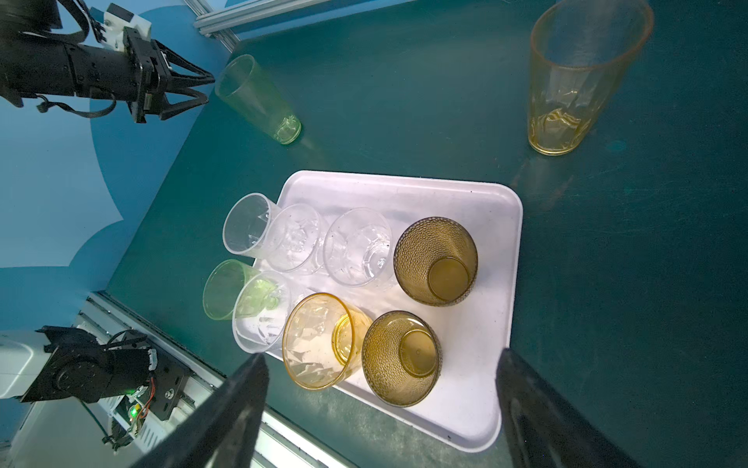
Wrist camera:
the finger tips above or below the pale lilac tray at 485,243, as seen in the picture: below
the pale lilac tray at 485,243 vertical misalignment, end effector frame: down: 7.7 centimeters
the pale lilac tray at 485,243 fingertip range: 26.6 centimeters
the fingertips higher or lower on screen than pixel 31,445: higher
